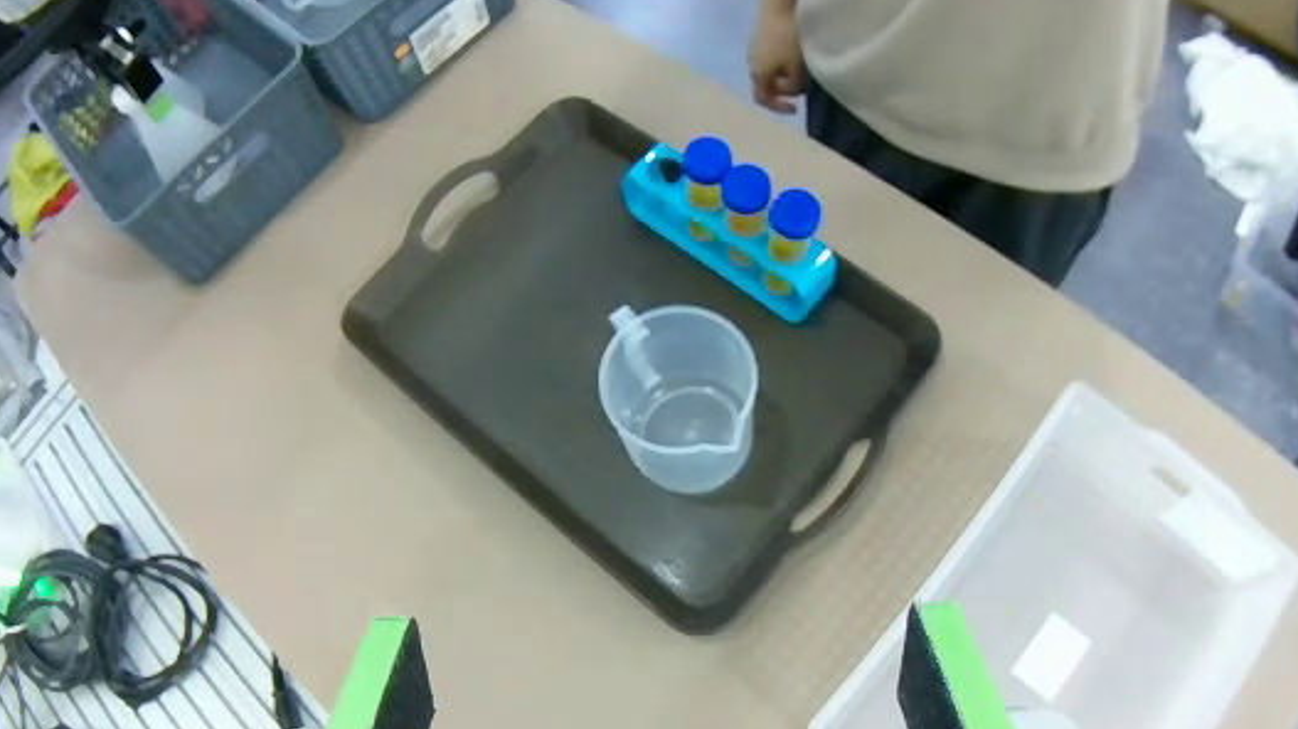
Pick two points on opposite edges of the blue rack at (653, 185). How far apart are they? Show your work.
Real span ≈ 17.4 cm
Edge pixels: (634, 167), (823, 295)
Span in pixels = sqrt((823 - 634)^2 + (295 - 167)^2) = 228 px
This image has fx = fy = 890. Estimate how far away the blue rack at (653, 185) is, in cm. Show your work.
Depth = focal length * real span / span in pixels = 890 * 17.4 / 228 = 67.9 cm
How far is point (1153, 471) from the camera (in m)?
0.539
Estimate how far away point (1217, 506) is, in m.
0.510
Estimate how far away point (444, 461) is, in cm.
66.0
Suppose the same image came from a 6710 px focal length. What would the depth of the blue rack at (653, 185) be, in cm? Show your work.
Depth = focal length * real span / span in pixels = 6710 * 17.4 / 228 = 512.1 cm
